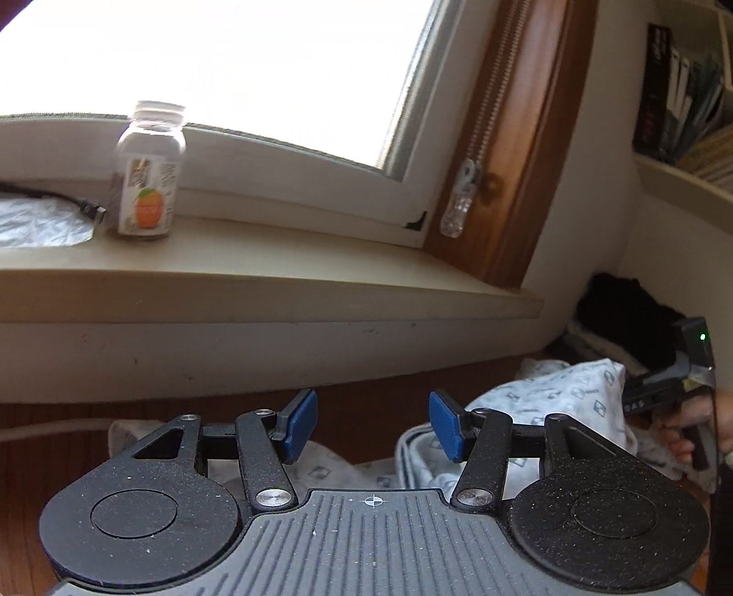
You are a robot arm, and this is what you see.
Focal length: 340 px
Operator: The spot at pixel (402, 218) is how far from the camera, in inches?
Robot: 15.5 in
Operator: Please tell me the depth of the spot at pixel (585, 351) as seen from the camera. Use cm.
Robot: 58.8 cm
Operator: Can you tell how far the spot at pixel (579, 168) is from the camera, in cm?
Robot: 41.0 cm
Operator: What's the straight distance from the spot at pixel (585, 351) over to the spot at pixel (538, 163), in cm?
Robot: 42.7 cm
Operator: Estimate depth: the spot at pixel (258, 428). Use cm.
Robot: 8.9 cm
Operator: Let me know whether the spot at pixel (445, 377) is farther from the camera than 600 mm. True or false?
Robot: False
